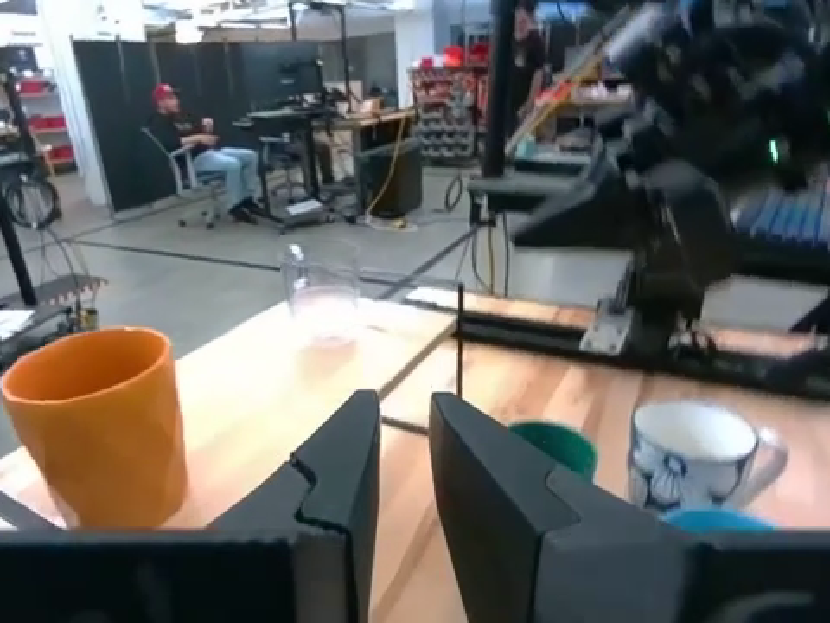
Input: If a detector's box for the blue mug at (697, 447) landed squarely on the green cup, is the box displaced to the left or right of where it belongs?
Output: left
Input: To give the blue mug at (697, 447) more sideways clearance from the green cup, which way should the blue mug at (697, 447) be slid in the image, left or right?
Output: right
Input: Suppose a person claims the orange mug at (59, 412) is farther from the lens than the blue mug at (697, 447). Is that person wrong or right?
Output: wrong
